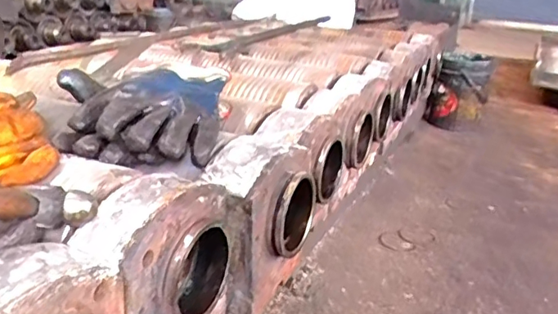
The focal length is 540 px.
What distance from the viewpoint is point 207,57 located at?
1.18 meters

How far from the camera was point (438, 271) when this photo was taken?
1680 millimetres

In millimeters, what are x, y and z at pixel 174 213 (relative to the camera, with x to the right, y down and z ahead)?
(-94, 51, 488)

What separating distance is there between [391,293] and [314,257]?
0.906 feet

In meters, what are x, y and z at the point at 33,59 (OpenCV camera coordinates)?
(-0.449, -0.178, 0.987)

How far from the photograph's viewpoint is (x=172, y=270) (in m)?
0.48

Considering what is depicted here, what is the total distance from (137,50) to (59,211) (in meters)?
0.55

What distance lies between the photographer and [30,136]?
549mm

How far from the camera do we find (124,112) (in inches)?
23.01

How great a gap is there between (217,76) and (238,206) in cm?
26.0

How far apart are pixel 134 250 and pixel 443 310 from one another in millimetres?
1202

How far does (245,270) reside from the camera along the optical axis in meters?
0.60

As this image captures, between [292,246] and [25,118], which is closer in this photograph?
[25,118]

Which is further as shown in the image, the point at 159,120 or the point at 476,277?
the point at 476,277

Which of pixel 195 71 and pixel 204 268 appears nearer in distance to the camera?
pixel 204 268

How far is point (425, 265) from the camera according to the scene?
1.72m

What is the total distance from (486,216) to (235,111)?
1686 mm

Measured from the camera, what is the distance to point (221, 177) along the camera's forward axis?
0.58m

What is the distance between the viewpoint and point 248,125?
76.4 cm

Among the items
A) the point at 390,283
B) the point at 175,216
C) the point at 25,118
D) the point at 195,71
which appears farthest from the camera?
the point at 390,283

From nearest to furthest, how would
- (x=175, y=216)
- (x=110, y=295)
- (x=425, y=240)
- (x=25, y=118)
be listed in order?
1. (x=110, y=295)
2. (x=175, y=216)
3. (x=25, y=118)
4. (x=425, y=240)

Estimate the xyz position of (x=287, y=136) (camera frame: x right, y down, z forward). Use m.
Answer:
(0.011, -0.027, 0.716)

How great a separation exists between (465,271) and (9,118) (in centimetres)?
148.8
